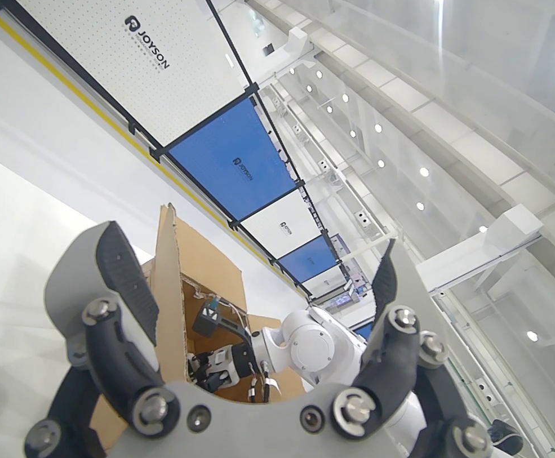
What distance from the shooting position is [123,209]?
164.1 centimetres

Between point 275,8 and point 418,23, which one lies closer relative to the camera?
point 418,23

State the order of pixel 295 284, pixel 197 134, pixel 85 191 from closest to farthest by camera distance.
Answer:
pixel 85 191, pixel 197 134, pixel 295 284

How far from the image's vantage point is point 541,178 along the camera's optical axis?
612.2cm

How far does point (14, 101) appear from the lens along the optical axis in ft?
3.948

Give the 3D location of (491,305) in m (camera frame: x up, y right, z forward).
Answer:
(-2.309, 6.465, 8.257)

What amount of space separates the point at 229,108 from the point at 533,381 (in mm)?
10517

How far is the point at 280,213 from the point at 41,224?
10.834ft

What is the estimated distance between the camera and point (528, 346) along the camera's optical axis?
24.583 ft

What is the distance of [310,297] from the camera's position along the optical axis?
604.8cm

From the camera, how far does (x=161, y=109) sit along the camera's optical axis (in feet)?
7.175

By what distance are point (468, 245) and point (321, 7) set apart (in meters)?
9.066

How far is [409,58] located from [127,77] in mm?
8533

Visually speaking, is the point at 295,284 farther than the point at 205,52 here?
Yes

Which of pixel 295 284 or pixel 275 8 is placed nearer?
pixel 295 284

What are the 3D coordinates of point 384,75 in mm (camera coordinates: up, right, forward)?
(4777, 3313, 8423)

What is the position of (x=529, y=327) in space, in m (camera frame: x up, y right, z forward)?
(-2.711, 6.920, 7.318)

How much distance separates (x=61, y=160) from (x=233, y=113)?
1.512 m

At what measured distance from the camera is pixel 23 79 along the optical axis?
132.3 centimetres

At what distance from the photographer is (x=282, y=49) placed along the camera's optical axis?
9657 millimetres

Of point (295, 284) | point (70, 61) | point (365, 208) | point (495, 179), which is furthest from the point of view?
point (365, 208)

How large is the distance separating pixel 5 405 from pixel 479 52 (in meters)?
8.993

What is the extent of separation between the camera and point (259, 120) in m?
2.567
